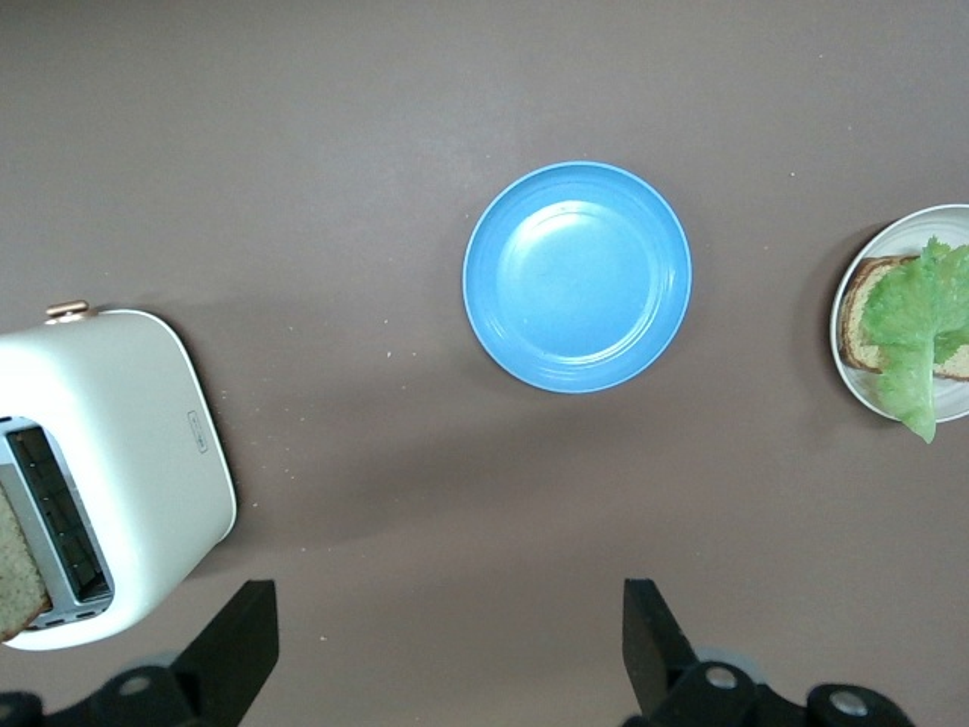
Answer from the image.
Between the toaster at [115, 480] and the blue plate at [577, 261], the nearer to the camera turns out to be the toaster.
